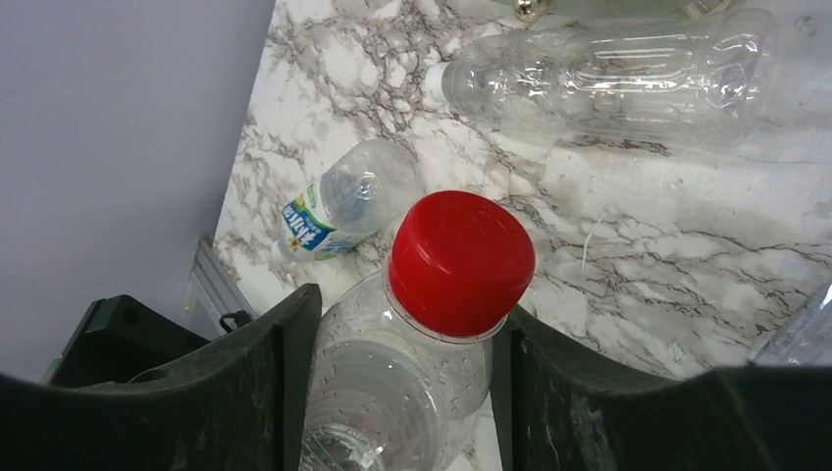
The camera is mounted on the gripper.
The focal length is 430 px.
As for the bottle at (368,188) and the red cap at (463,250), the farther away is the bottle.
